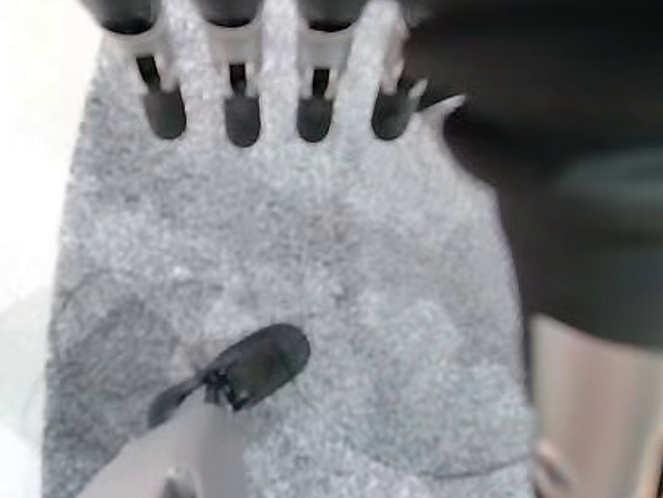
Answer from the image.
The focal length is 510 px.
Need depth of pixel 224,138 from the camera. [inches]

25.4

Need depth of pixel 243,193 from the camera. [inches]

25.2

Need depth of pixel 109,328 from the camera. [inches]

22.7

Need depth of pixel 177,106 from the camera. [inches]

6.3

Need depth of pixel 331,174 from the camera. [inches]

26.3

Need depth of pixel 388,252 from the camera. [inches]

26.4

